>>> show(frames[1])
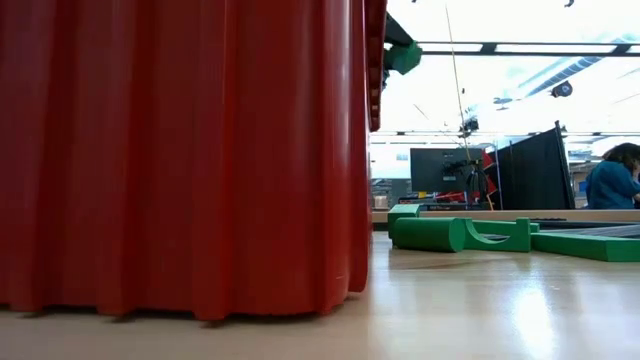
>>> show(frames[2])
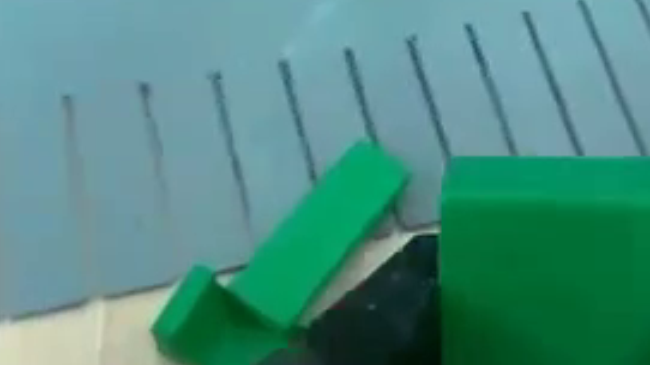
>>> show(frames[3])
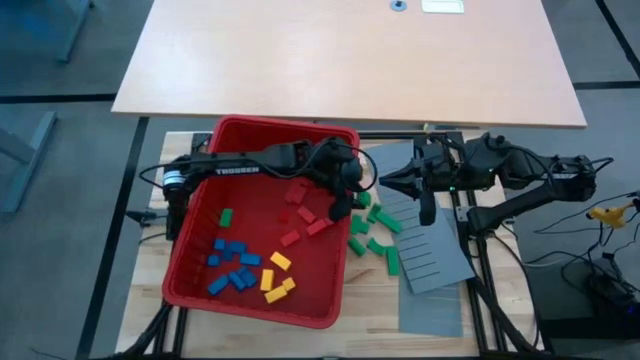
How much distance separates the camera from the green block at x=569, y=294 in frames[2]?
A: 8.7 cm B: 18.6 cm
A
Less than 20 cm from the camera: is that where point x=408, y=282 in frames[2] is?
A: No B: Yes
B
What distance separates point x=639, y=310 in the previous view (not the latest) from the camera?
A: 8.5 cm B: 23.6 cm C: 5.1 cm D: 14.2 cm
A
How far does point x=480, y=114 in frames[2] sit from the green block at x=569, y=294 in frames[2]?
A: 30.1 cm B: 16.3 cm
A
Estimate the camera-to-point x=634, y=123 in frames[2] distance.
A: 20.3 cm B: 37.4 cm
B
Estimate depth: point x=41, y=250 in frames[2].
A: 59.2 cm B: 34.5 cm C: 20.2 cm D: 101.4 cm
B
